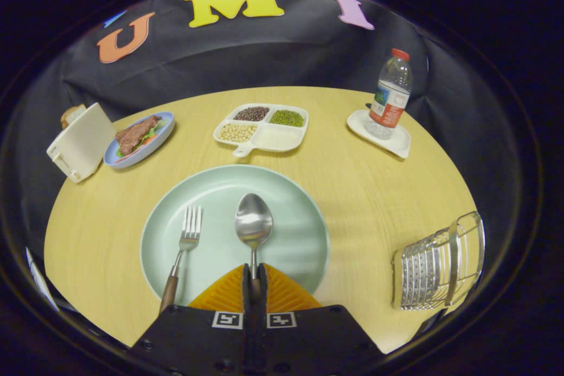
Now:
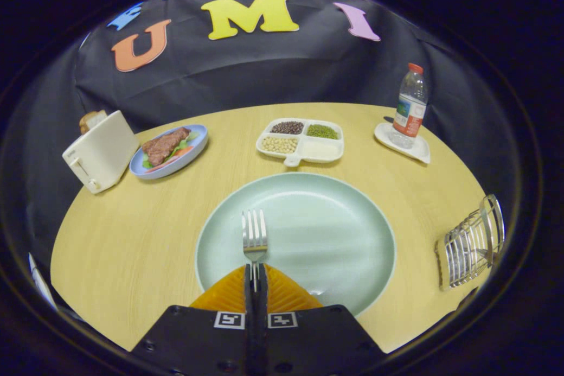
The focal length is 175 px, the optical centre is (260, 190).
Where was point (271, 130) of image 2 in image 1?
[234, 116]
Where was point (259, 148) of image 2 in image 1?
[215, 136]
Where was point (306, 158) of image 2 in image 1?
[259, 147]
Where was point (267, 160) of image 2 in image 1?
[223, 148]
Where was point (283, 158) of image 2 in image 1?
[235, 147]
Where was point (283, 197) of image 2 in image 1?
[224, 190]
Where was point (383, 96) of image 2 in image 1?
[371, 83]
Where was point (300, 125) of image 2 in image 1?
[266, 110]
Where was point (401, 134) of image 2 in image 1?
[377, 123]
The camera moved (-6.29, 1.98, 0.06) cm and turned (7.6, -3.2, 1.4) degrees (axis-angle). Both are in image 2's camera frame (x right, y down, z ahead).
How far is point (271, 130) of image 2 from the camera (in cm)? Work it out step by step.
Match in image 1: (234, 116)
Lens distortion: too large to triangulate
Estimated depth: about 36.8 cm
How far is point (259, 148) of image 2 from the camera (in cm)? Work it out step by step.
Match in image 1: (215, 136)
Lens distortion: too large to triangulate
Estimated depth: about 31.2 cm
